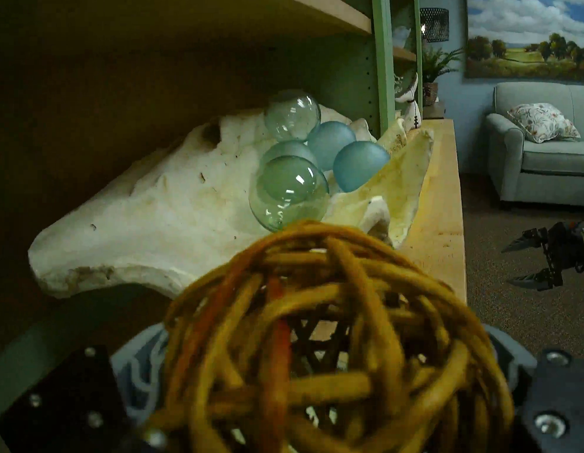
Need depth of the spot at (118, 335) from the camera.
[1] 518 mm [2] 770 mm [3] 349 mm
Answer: [3]
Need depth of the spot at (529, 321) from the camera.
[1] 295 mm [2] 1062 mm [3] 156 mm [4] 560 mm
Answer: [2]
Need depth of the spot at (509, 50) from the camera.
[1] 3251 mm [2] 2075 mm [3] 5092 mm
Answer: [2]
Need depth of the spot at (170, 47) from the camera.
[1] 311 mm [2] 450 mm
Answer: [2]
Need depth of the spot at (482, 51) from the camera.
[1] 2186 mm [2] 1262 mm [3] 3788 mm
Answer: [1]
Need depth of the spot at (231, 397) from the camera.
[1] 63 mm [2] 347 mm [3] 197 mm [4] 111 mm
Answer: [1]
